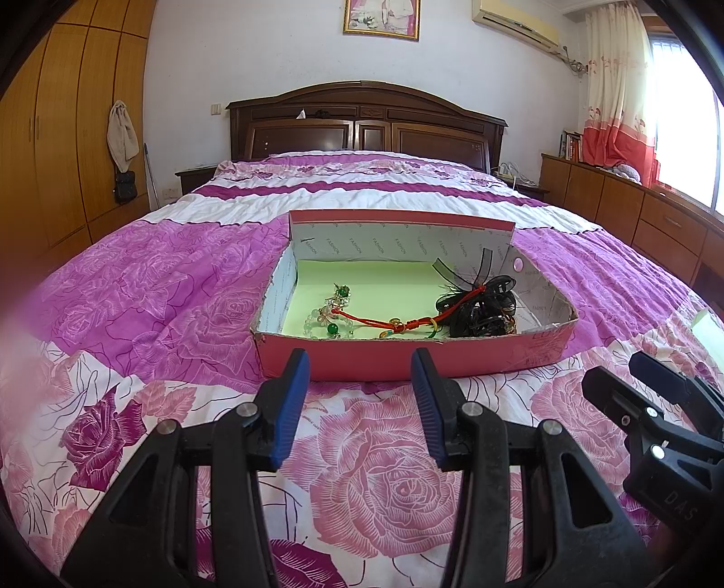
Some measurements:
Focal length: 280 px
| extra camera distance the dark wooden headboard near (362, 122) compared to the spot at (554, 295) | 1.41 metres. |
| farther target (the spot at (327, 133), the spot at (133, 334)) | The spot at (327, 133). |
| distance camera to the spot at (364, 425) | 0.17 metres. |
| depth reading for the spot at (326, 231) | 0.31 metres. |
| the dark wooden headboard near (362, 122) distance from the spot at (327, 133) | 0.25 metres. |
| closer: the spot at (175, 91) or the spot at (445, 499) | The spot at (445, 499). |
